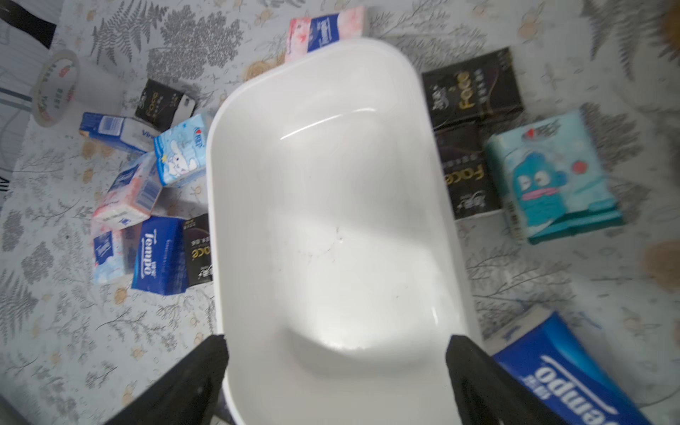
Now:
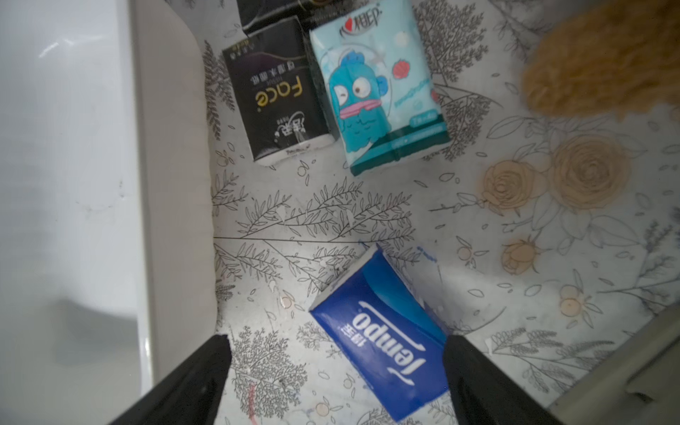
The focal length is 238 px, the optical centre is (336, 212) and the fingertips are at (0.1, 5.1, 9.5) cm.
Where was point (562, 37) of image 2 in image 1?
out of view
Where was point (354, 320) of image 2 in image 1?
[537, 373]
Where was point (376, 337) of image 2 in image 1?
[562, 392]
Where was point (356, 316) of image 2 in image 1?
[539, 368]
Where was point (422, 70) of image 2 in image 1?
[598, 169]
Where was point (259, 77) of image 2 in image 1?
[447, 164]
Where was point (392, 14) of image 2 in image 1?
[570, 127]
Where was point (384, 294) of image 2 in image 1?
[569, 354]
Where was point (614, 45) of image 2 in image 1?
out of view
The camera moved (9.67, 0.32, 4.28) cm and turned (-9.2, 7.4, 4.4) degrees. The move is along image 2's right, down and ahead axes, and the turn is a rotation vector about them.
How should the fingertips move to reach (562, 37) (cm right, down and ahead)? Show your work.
In image 1: out of view, so can't triangulate
Depth ≈ 10.9 cm
Right of the camera ≈ 10.4 cm
Down from the camera ≈ -7.5 cm
Offset = (right, down, depth) - fingertips = (10.4, -7.5, 10.9) - (0.1, 5.1, 9.5) = (10.3, -12.6, 1.4) cm
Is that point where the fingertips would close? no
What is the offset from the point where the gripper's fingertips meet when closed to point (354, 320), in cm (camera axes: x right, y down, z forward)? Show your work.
In image 1: (537, 373)
Lens distortion: small
Corrected for the turn = (537, 373) rotated by (9.2, -7.4, -4.4) degrees = (485, 299)
Disparity in x = 485 - 354 = 131 px
Pixels from centre = 485 - 336 = 149 px
Depth = (focal length * move right - pixels from centre * move ahead) / disparity = (238 * 9.67 - 149 * 4.28) / 131 = (2301.46 - 637.72) / 131 = 1663.74 / 131 = 12.7 cm
Right of the camera ≈ 1.0 cm
Down from the camera ≈ 5.4 cm
Offset = (right, down, depth) - fingertips = (1.0, 5.4, 12.7) - (0.1, 5.1, 9.5) = (0.9, 0.3, 3.2) cm
Is that point where the fingertips would close? no
